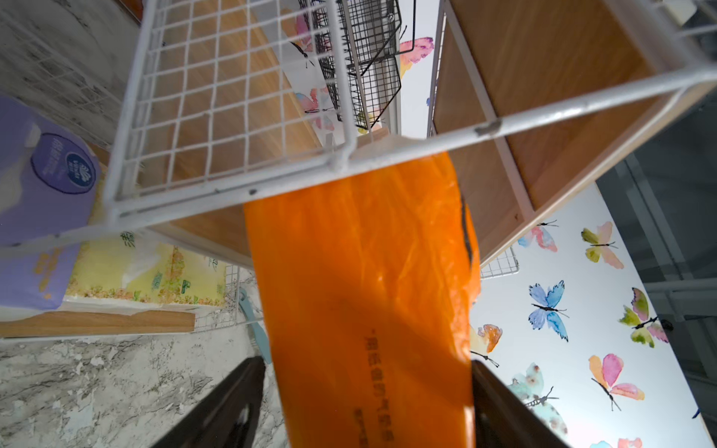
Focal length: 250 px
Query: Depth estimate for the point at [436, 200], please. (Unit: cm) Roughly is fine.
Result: 7 centimeters
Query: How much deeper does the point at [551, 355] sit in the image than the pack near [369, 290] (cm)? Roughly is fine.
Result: 56 centimeters
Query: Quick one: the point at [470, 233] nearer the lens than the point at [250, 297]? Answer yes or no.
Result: Yes
